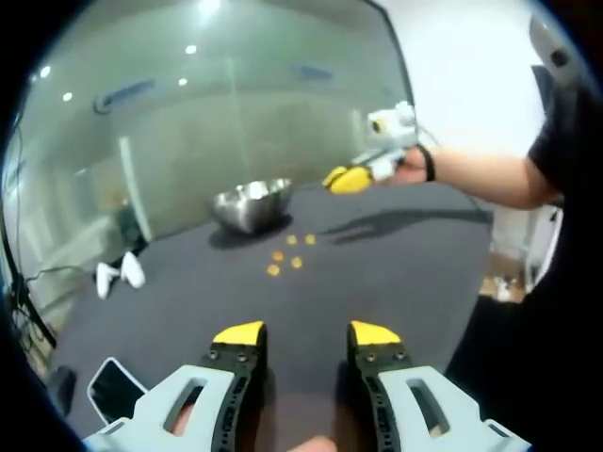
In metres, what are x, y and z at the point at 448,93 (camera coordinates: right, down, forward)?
(1.058, -1.027, 0.959)

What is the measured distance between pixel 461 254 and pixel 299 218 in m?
0.35

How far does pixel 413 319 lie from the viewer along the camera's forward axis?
16.4 centimetres

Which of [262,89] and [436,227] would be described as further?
[262,89]

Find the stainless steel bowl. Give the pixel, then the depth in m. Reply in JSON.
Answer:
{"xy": [252, 203], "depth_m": 0.346}

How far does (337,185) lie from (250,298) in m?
0.20

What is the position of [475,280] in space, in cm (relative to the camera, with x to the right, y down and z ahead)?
(21.1, 6.4, 18.0)

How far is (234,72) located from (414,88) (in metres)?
1.42

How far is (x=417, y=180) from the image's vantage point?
12.69 inches

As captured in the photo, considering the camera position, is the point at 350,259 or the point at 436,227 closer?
the point at 350,259

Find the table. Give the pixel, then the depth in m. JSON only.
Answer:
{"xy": [396, 273], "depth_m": 0.234}

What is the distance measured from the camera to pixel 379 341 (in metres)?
0.09

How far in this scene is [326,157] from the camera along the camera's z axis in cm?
88.2

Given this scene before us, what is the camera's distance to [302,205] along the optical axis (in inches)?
21.71

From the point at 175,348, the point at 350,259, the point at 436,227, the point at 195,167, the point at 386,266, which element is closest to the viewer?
the point at 175,348

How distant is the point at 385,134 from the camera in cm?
28.4

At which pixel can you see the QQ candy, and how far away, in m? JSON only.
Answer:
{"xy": [278, 255], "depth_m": 0.324}

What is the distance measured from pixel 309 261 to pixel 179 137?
59.2cm

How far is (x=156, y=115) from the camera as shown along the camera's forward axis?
1.407 ft

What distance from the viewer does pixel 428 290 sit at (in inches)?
7.60
